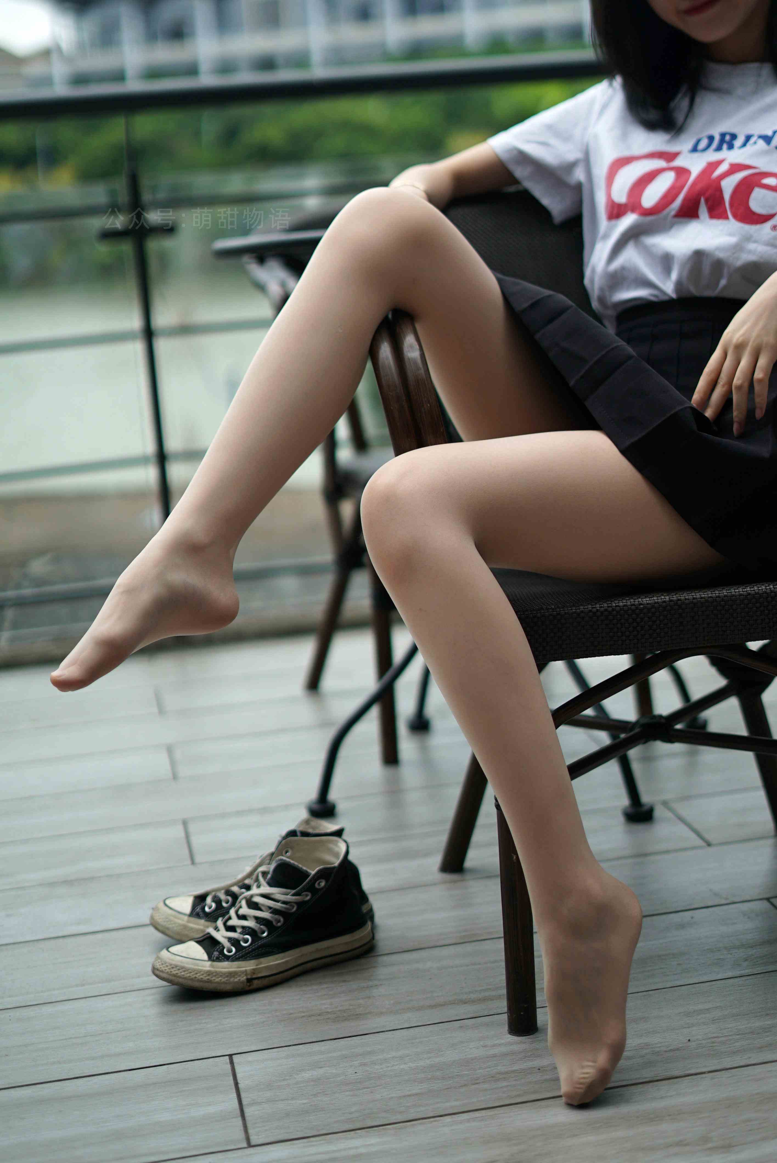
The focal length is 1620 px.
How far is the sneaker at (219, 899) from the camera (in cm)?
194.2
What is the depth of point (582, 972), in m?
1.510
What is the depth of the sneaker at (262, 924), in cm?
184.3
